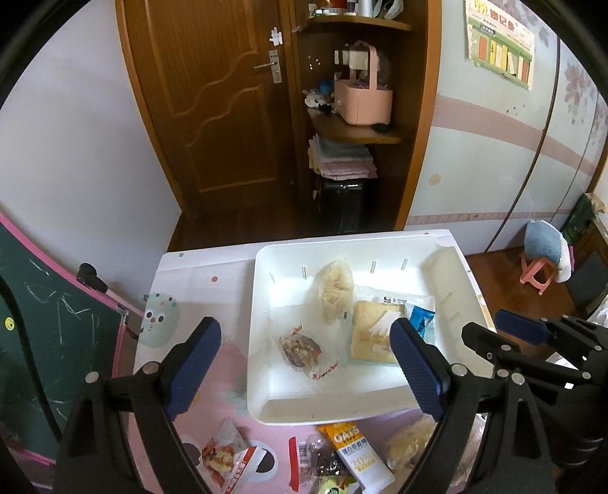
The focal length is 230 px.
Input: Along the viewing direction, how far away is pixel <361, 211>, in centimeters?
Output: Roughly 116.0 cm.
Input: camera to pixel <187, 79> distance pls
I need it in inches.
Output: Approximately 33.4 in.
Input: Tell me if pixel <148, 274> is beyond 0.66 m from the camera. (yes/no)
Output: yes
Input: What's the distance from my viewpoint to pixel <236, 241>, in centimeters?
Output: 137.4 cm, roughly.
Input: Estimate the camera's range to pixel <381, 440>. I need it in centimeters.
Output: Roughly 23.2 cm.
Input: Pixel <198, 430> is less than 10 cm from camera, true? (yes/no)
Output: no
